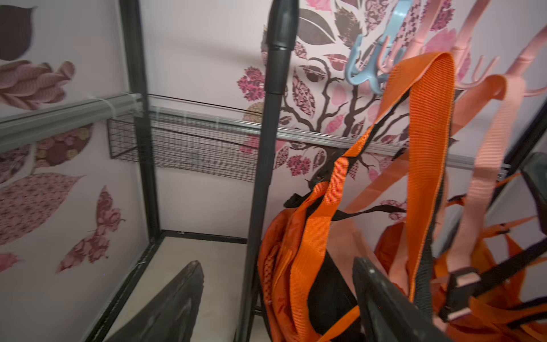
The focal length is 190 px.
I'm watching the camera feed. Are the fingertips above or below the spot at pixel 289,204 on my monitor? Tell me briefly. The fingertips appear below the spot at pixel 289,204 in the shot.
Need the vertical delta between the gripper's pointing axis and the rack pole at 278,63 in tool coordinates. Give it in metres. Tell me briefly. 0.086 m up in the wrist view.
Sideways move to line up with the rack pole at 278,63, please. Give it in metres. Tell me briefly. Probably 0.003 m to the right.
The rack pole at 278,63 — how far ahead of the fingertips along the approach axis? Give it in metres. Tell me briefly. Something like 0.153 m.
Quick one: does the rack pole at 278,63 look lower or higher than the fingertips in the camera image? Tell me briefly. The rack pole at 278,63 is higher in the camera image.
